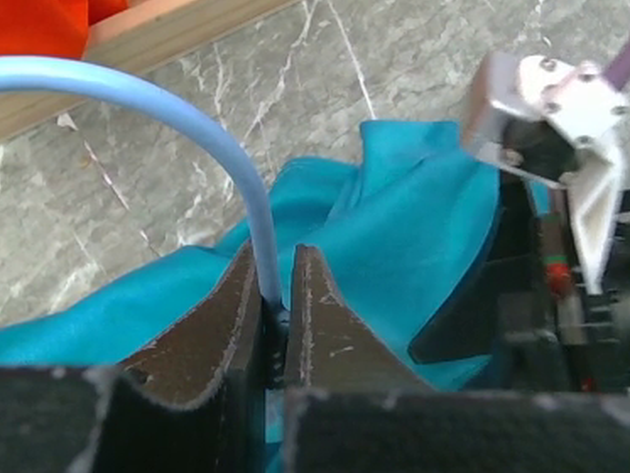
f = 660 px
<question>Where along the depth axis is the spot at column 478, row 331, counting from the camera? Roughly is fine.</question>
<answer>Depth: 306 millimeters.</answer>
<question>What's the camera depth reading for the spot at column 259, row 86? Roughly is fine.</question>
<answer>About 473 millimeters.</answer>
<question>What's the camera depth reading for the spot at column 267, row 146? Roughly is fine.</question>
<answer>Looks like 455 millimeters.</answer>
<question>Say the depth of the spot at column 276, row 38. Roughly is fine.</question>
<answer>It's about 491 millimeters away.</answer>
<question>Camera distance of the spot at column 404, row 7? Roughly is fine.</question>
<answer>Roughly 509 millimeters.</answer>
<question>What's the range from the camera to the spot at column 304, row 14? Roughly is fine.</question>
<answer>The spot at column 304, row 14 sits about 501 millimeters away.</answer>
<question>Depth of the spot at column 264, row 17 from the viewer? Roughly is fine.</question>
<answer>The depth is 495 millimeters.</answer>
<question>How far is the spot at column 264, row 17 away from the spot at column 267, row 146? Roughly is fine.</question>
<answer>It comes to 113 millimeters.</answer>
